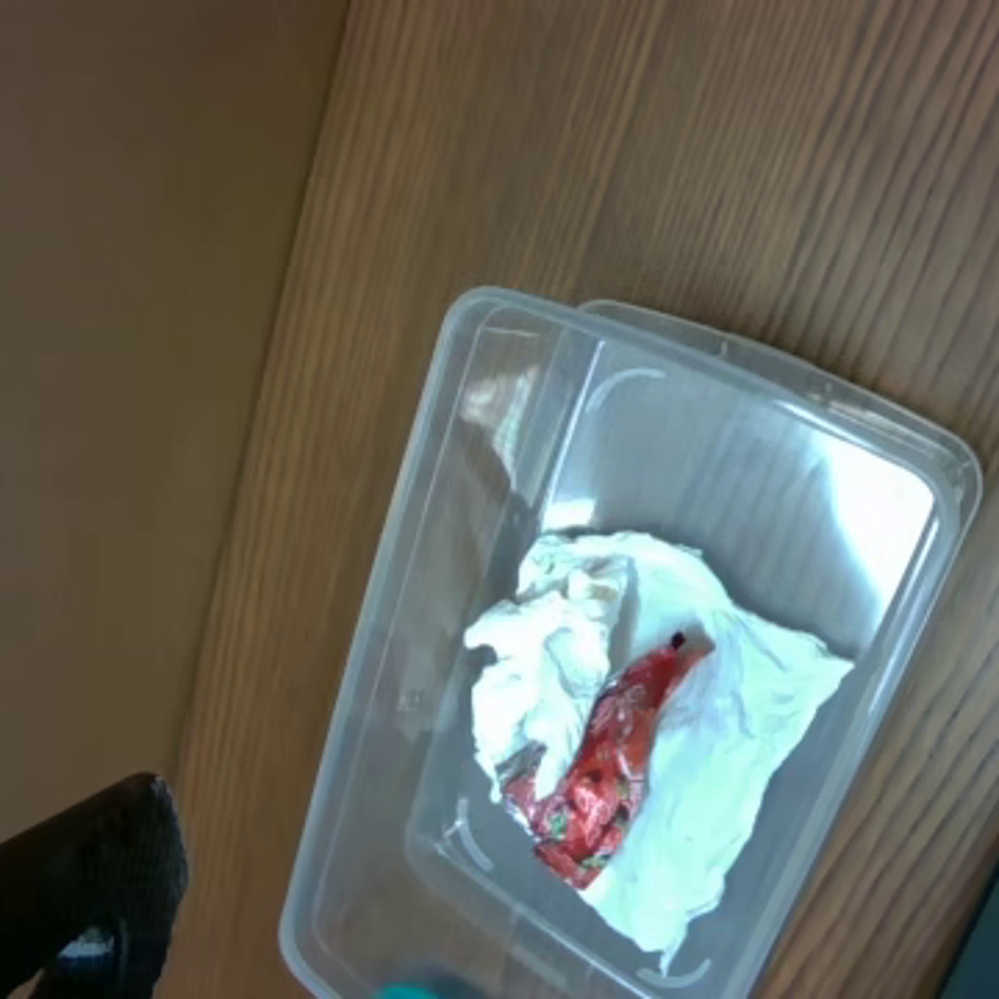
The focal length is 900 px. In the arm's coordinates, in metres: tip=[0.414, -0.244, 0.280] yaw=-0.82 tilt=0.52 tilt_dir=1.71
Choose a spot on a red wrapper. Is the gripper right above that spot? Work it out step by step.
Red wrapper: pixel (575, 820)
Spot straight below the gripper: (922, 495)
Gap right in the picture ≈ -0.140 m
Gap up in the picture ≈ -0.156 m
Picture right, in the arm's axes = (cos(yaw), sin(yaw)) = (cos(-0.82), sin(-0.82)) = (0.682, -0.731)
Picture up, in the arm's axes = (-sin(yaw), cos(yaw)) = (0.731, 0.682)
Move = gap right × picture right + gap up × picture up = -0.140 × (0.682, -0.731) + (-0.156) × (0.731, 0.682) = (-0.210, -0.004) m
New position = tip + move = (0.414, -0.244) + (-0.210, -0.004) = (0.204, -0.248) m
Length of the move = √((-0.210)² + (-0.004)²) = 0.210 m
Lined up (within 0.02 m)? 0.210 ≥ 0.02, so no
